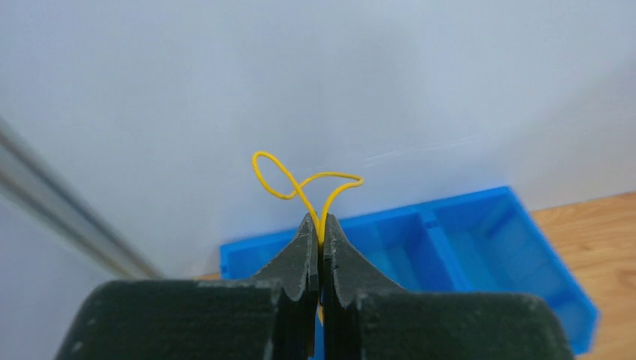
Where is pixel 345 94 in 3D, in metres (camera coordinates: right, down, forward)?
(0.020, -0.083, 0.304)

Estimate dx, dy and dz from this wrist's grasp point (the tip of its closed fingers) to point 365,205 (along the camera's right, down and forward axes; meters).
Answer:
(0.061, 0.015, 0.317)

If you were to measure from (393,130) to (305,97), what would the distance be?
0.113 metres

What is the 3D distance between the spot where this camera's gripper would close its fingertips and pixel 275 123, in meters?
0.186

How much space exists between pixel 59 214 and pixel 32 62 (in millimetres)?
160

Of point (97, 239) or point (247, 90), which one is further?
point (97, 239)

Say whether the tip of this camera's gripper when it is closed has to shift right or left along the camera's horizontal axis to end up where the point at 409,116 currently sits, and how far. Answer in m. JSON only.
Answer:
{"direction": "right", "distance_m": 0.092}

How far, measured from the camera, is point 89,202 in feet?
1.121

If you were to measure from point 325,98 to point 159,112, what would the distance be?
14.6 cm

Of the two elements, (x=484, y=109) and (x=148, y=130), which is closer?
(x=148, y=130)

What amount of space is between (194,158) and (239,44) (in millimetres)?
132

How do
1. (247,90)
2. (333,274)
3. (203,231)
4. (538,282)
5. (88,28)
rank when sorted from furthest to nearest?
(538,282), (203,231), (247,90), (88,28), (333,274)

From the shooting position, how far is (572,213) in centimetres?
61.3

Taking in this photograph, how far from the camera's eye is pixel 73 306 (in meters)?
0.332

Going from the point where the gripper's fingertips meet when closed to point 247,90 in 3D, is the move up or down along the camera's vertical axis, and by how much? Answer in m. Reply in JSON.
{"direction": "up", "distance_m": 0.097}

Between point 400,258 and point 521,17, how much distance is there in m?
0.387

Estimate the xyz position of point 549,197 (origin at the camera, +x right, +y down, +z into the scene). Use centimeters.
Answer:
(40.8, 2.7, 58.1)

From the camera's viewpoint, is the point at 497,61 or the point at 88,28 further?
the point at 497,61

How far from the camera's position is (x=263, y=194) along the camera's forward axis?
395 millimetres

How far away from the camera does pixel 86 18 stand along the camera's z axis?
0.210 meters

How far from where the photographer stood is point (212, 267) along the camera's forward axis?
514mm

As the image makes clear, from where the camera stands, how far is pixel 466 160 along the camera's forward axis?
433 millimetres

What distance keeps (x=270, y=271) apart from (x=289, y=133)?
256mm

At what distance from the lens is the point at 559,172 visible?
517mm

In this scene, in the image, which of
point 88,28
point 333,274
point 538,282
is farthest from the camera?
point 538,282

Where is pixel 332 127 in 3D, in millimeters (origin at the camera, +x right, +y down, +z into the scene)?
(9, -57, 333)

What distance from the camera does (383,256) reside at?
55.3 centimetres
